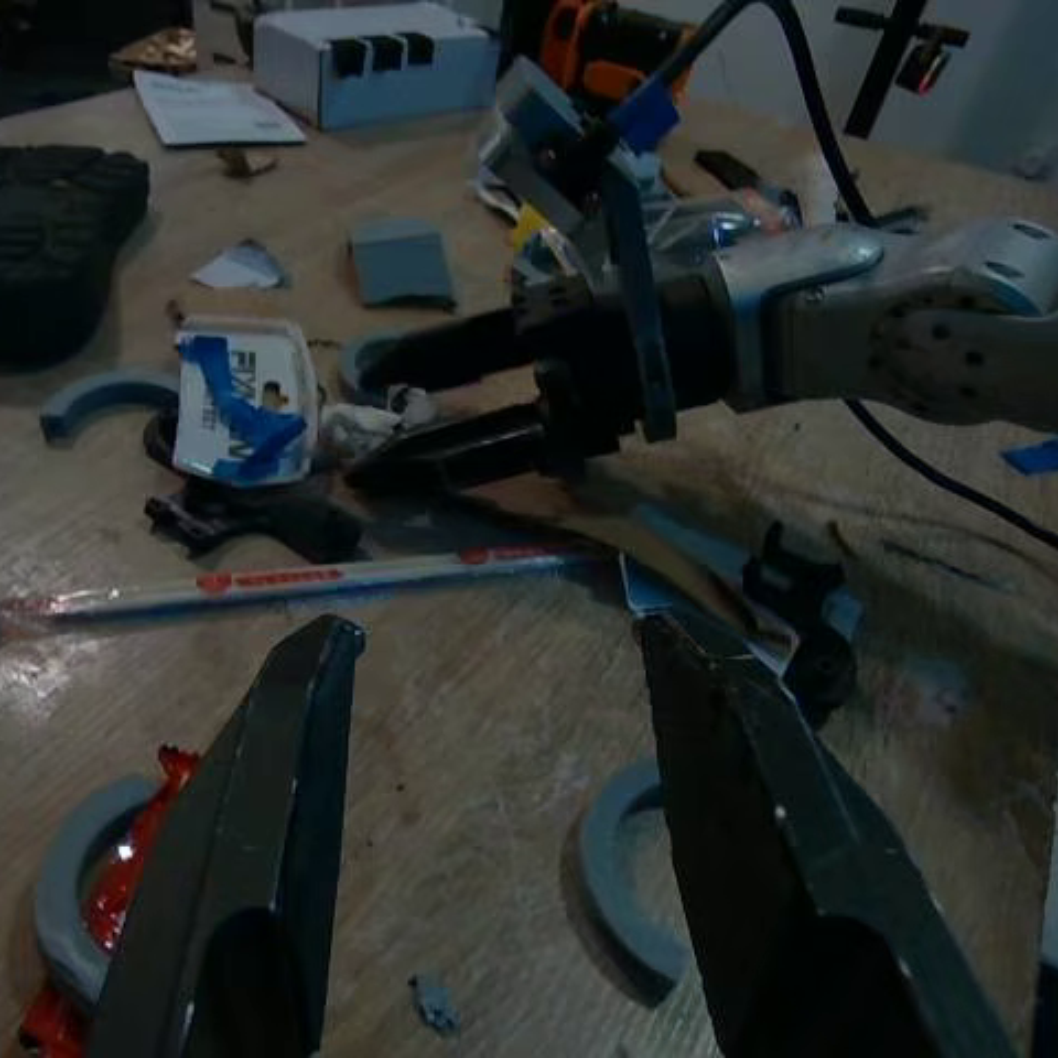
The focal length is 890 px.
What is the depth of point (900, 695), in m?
0.282
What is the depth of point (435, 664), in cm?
27.1
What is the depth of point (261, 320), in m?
0.380
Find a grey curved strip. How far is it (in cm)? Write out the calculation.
Position in the image: (100, 821)
Opposite edges: (55, 983), (111, 786)
Size in pixels = sqrt((111 - 55)**2 + (983 - 786)**2) = 205 px
True size ~ 4.7 cm
Depth = focal length * true size / size in pixels = 890 * 4.7 / 205 = 20.4 cm
